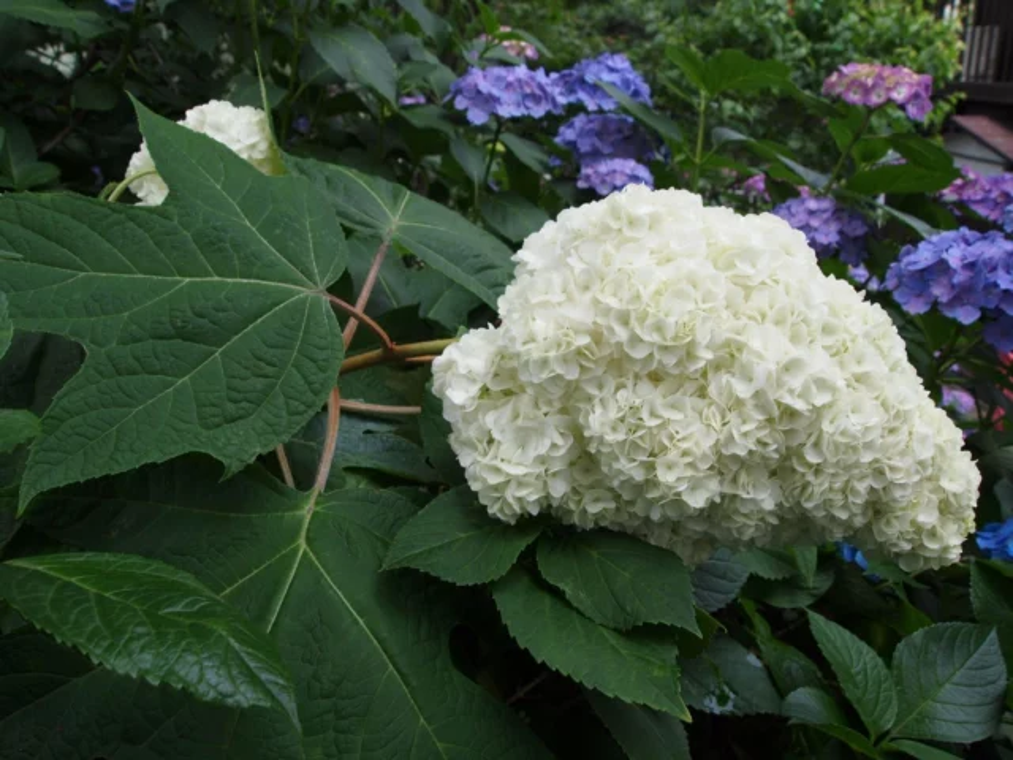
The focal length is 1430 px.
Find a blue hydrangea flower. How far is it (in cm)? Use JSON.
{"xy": [504, 94], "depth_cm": 139.2}
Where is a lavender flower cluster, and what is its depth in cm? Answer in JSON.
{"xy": [882, 87], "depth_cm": 166.7}
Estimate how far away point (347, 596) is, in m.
0.811
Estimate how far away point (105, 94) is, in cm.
135.2
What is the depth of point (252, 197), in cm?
90.6
